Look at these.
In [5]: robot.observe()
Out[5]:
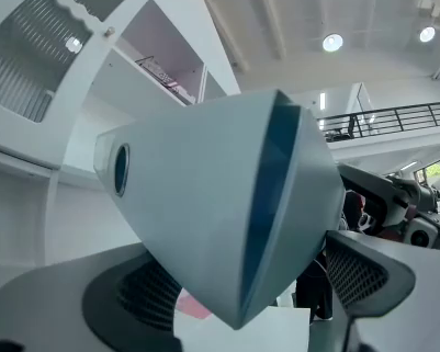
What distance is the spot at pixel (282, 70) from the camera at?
around 16.5 ft
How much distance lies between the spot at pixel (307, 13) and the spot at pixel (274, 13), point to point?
around 3.3 ft
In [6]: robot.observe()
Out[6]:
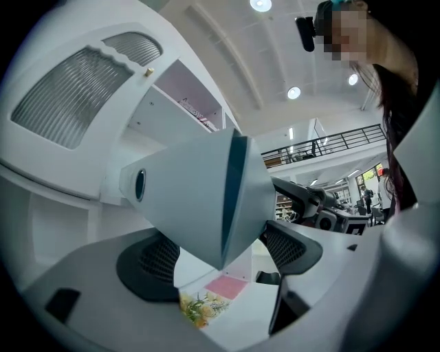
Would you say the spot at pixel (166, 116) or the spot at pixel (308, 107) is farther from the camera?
the spot at pixel (308, 107)
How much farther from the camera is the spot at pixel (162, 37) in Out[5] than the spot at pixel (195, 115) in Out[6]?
0.6 ft
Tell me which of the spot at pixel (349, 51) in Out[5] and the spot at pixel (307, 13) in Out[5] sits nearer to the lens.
the spot at pixel (307, 13) in Out[5]
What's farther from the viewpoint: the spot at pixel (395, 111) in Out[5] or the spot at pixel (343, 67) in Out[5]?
the spot at pixel (343, 67) in Out[5]
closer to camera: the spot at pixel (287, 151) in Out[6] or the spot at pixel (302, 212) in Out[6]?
the spot at pixel (302, 212) in Out[6]
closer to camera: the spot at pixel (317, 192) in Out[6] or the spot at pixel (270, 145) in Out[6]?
the spot at pixel (317, 192) in Out[6]
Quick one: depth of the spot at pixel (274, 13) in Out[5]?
around 10.8 ft
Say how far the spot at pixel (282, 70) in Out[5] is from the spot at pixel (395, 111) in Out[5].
around 13.7 ft
